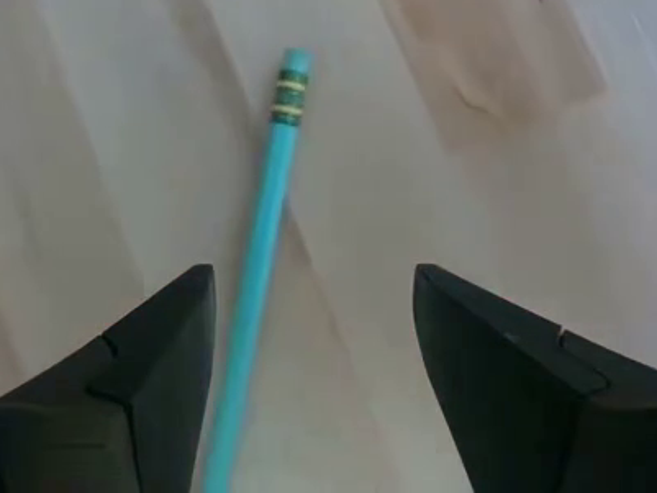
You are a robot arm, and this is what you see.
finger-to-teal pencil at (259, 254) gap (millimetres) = 37
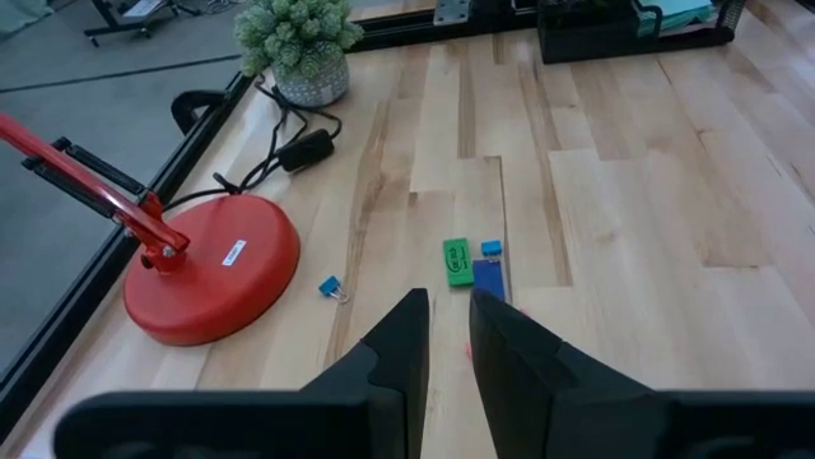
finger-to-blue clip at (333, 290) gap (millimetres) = 228
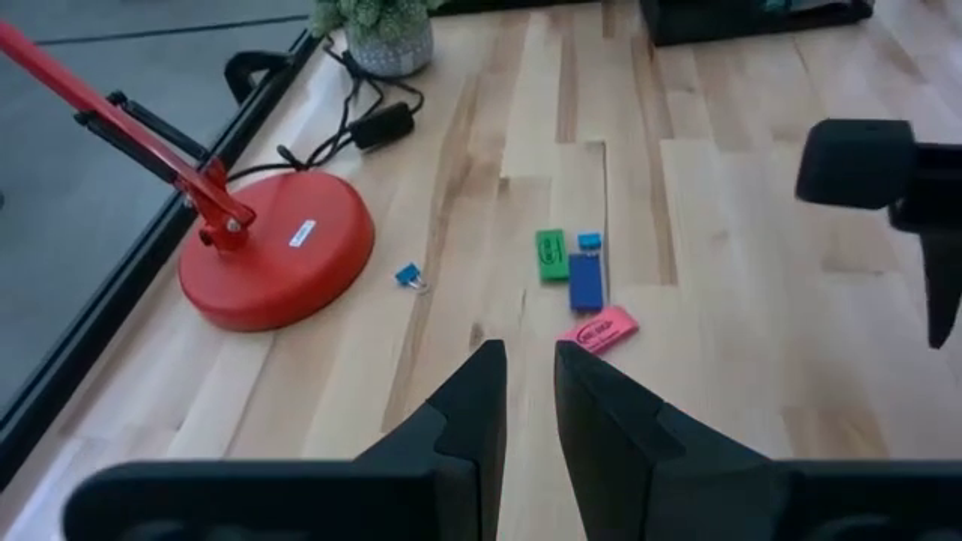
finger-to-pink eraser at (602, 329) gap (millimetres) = 195
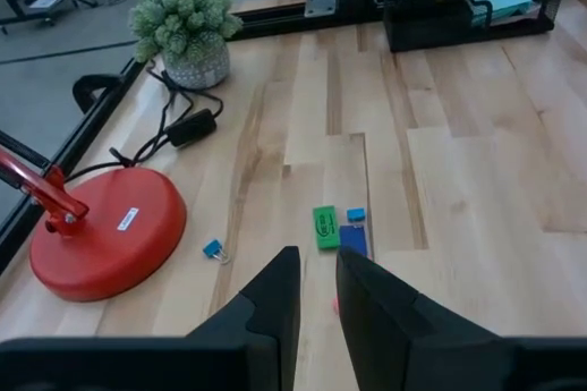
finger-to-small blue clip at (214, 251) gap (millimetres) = 229
